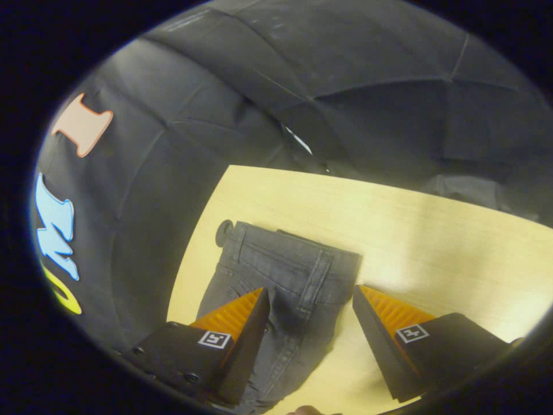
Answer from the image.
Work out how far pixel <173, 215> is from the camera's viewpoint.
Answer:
0.503 m
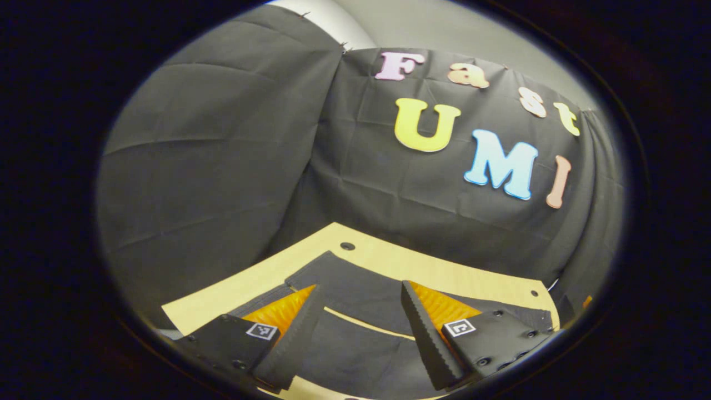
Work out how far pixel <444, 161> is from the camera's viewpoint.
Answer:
0.663 m
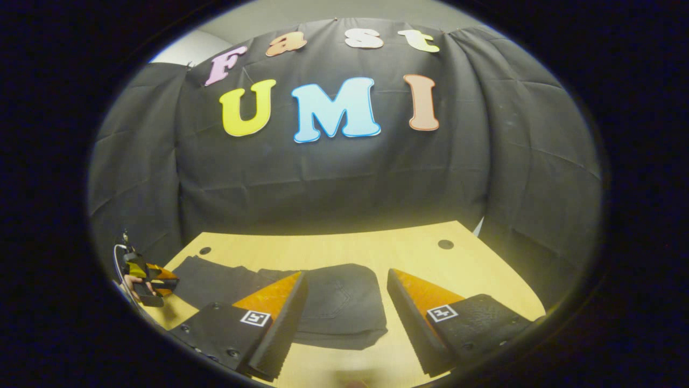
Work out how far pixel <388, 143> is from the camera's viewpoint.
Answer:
0.629 m
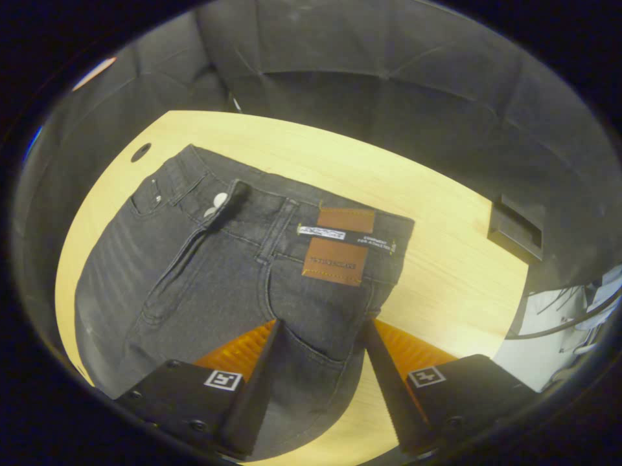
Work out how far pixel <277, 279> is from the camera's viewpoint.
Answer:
0.143 m
